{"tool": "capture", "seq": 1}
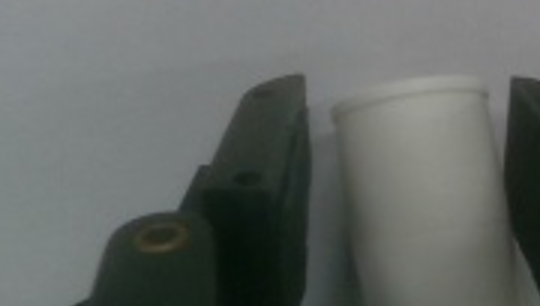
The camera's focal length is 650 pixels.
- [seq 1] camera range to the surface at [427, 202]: 88 millimeters
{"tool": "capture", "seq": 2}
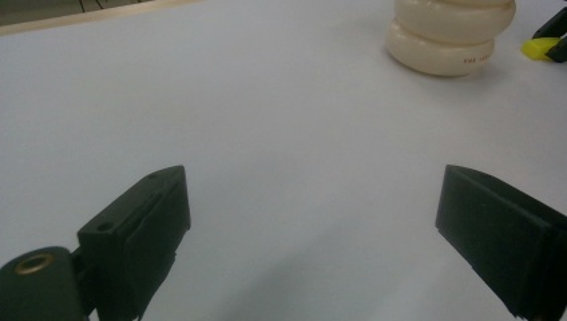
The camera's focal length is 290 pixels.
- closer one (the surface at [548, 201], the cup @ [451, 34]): The surface at [548, 201]
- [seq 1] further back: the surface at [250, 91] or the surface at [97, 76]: The surface at [97, 76]
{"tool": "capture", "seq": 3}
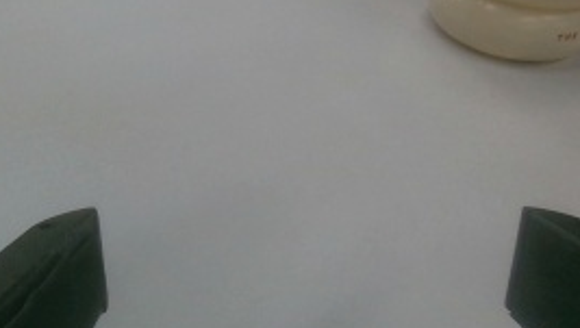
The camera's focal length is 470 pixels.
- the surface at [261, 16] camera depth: 311 millimeters
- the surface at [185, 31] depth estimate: 290 millimeters
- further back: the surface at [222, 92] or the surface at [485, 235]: The surface at [222, 92]
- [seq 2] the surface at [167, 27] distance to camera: 333 millimeters
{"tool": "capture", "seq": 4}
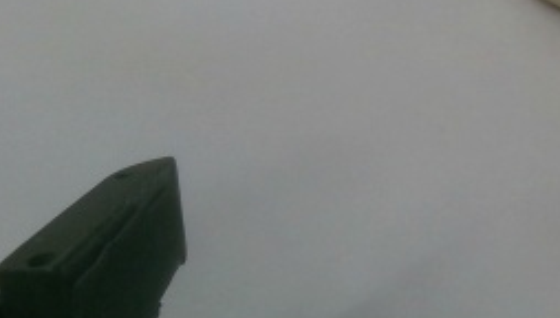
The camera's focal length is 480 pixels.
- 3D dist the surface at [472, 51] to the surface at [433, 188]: 100 millimeters
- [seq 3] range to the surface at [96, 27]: 285 millimeters
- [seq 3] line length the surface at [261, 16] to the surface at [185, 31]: 52 millimeters
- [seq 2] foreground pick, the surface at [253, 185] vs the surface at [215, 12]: The surface at [253, 185]
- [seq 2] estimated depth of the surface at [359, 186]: 183 millimeters
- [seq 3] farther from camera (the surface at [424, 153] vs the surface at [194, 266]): The surface at [424, 153]
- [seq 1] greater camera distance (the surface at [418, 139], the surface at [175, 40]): The surface at [175, 40]
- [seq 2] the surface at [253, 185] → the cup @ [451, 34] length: 213 millimeters
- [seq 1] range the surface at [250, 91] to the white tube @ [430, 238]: 32 millimeters
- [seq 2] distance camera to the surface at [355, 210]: 171 millimeters
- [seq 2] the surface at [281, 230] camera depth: 161 millimeters
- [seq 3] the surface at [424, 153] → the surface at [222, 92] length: 105 millimeters
